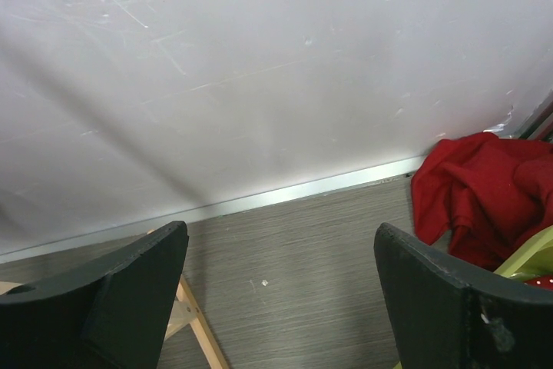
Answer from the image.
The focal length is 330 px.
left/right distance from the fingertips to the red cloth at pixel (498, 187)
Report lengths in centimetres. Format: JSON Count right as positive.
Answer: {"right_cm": 24.7}
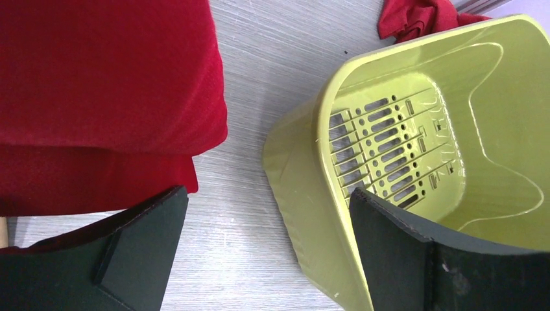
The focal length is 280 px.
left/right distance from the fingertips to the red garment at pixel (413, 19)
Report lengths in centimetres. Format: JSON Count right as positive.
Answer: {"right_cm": 23.1}
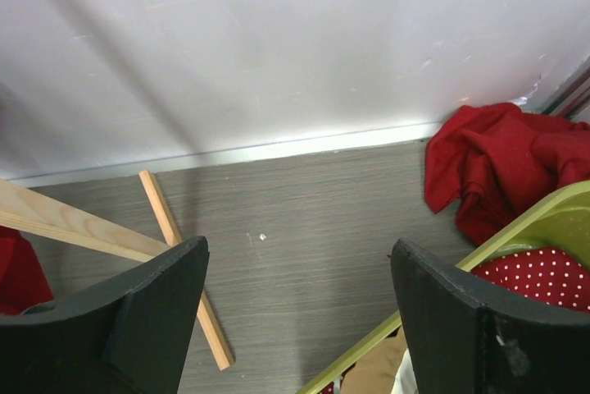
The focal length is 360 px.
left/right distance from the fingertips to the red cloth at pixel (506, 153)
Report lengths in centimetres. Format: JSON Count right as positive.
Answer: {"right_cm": 22.9}
